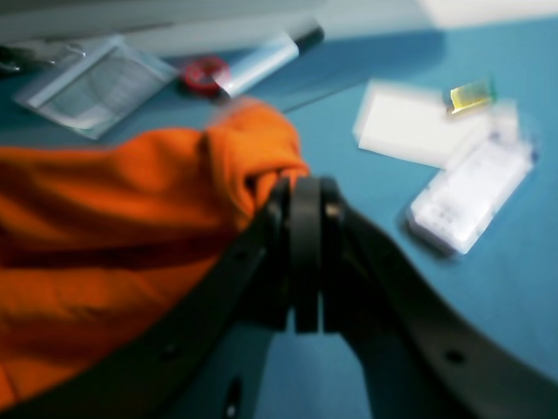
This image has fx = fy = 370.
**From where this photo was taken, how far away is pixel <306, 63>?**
Around 15.5 in.

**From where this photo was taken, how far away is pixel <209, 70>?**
Around 15.5 in.

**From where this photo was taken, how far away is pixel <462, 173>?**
Around 11.0 in.

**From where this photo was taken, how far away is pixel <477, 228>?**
Around 9.9 in.

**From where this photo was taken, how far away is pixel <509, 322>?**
Around 9.0 in.

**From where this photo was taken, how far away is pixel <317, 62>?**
Around 15.5 in.

